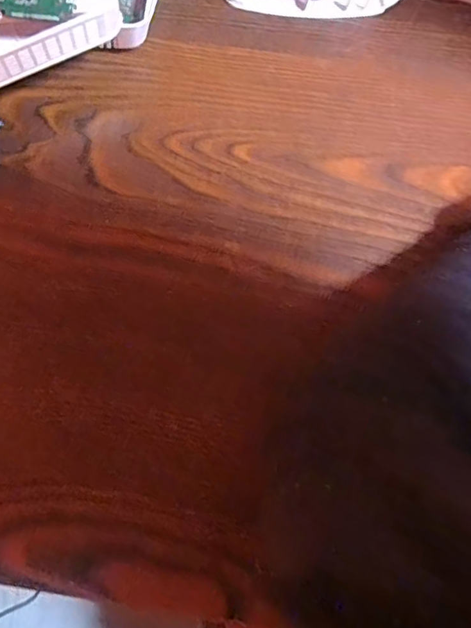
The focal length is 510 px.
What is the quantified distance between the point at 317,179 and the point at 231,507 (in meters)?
0.188

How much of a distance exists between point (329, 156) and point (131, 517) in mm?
231

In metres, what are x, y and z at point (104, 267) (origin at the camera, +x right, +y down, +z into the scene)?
(-0.076, -0.027, 0.287)

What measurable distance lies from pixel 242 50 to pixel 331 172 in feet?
0.329

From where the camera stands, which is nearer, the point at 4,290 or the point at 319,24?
the point at 4,290

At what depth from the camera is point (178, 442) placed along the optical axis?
0.950 ft

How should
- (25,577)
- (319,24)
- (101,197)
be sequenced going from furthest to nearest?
(319,24)
(101,197)
(25,577)

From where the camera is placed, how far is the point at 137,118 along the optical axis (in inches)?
11.88

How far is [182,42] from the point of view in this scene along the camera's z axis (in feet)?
1.037

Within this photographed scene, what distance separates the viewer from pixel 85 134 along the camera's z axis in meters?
0.294

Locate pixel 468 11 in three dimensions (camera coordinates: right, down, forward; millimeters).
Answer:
(156, -208, 357)

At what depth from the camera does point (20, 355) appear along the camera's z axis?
275 millimetres

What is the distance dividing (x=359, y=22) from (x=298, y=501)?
11.65 inches

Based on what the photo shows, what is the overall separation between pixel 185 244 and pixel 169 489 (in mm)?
129

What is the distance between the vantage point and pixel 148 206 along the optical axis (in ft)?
0.974

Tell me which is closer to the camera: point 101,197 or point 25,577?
point 25,577

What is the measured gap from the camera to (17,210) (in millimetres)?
279

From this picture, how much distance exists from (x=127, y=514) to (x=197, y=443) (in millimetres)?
49

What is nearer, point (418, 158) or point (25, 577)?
point (25, 577)

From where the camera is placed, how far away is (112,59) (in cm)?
30.4

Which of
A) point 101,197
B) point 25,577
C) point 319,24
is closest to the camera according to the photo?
point 25,577

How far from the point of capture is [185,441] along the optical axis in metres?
0.290

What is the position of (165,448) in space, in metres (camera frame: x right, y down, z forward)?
(-0.040, 0.068, 0.287)
